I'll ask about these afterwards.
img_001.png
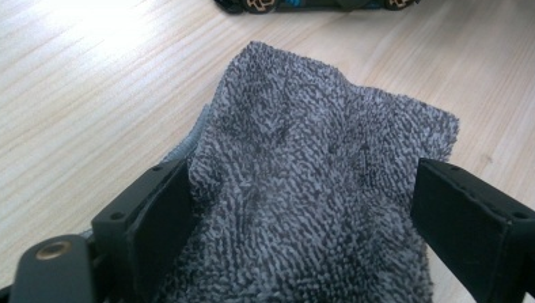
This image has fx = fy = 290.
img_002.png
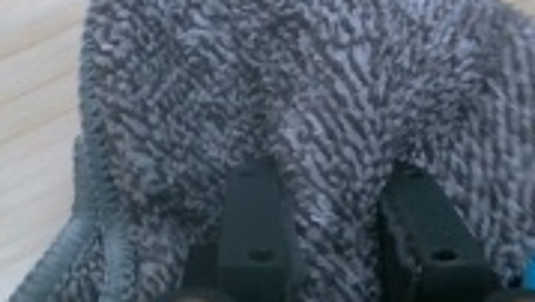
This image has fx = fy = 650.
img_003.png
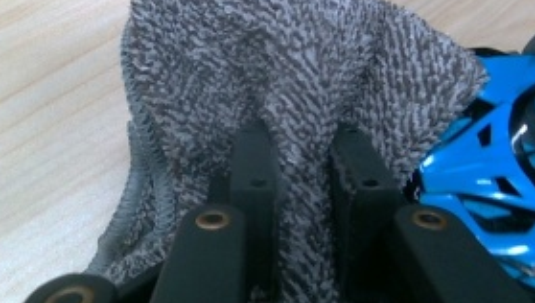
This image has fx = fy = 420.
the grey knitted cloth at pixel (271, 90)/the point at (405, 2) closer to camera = grey knitted cloth at pixel (271, 90)
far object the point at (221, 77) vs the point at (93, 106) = point at (93, 106)
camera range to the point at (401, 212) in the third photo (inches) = 3
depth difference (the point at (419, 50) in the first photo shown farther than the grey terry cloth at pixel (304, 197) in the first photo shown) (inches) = 3
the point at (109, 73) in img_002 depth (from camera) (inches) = 4
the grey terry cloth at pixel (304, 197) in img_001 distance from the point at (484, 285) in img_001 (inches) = 2
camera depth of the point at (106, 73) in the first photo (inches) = 6
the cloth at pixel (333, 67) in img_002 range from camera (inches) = 4
